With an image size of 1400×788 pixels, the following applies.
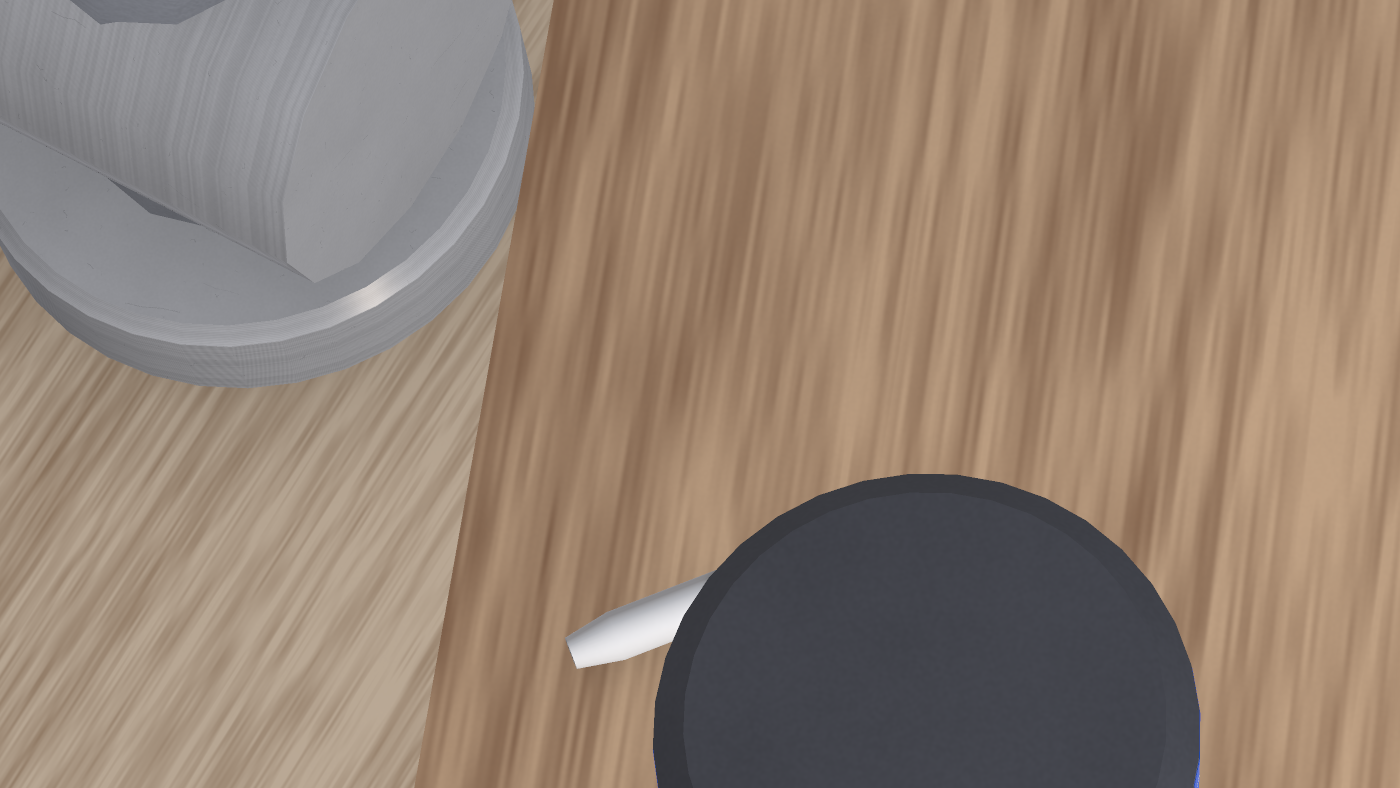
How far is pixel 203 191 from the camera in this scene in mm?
1205

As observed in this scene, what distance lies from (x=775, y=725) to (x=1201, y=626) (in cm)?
14.4

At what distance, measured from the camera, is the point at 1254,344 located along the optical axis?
2.517ft

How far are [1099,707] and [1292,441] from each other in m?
0.150

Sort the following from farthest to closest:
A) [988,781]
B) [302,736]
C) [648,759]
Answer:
[302,736] → [648,759] → [988,781]

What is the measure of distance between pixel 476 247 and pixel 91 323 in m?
0.097

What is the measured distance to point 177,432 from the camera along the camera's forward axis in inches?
51.06

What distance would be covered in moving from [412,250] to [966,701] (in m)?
0.663

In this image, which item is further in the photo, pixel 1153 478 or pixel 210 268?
pixel 210 268

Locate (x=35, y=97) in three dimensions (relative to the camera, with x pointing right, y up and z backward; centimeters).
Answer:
(-15.6, 6.9, -121.3)

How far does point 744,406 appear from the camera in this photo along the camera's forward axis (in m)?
0.770

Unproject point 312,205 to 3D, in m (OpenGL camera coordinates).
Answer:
(-0.090, 0.044, -1.208)

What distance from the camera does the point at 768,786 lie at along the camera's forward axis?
619mm

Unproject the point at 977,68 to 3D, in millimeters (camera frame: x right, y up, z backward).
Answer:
(42, 49, -788)

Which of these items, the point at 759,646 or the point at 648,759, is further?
the point at 648,759

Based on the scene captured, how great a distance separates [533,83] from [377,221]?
88 millimetres

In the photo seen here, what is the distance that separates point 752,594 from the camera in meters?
0.629

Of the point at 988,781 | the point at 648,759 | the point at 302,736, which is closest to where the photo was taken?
the point at 988,781

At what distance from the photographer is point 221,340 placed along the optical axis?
1270mm

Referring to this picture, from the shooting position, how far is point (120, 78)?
119.5 centimetres

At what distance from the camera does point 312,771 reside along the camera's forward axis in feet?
4.135

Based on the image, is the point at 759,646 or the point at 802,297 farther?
the point at 802,297
